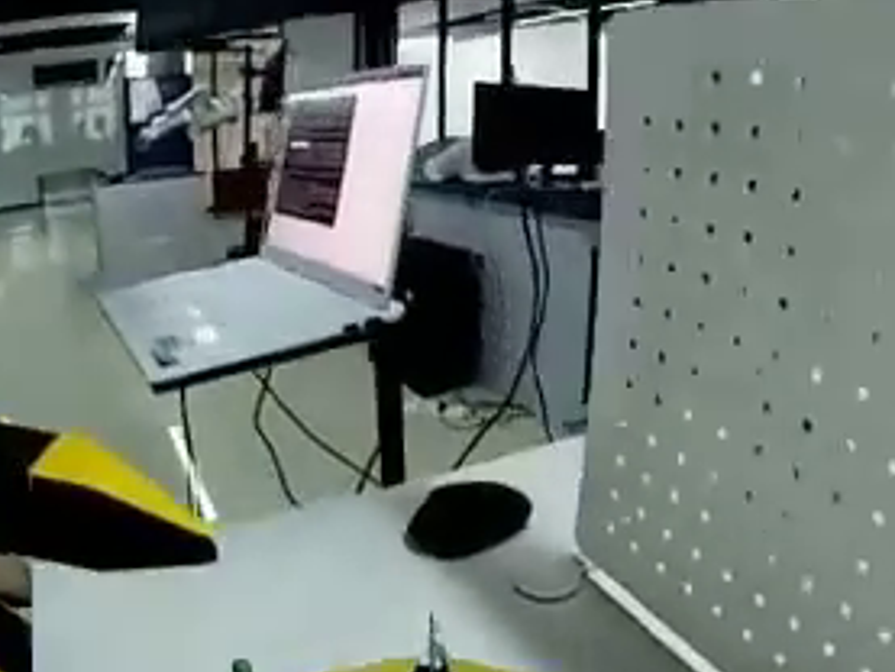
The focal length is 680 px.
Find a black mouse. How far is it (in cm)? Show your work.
Pixel: (463, 518)
Edges: (411, 520), (528, 520)
Size in pixels = 528 - 411 = 117 px
Actual size ≈ 9.1 cm
Depth = focal length · actual size / size in pixels = 680 · 9.1 / 117 = 52.9 cm
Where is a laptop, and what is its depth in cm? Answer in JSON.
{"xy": [321, 282], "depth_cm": 78.1}
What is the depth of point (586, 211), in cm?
233.4
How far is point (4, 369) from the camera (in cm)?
294.7
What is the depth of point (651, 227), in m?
0.361
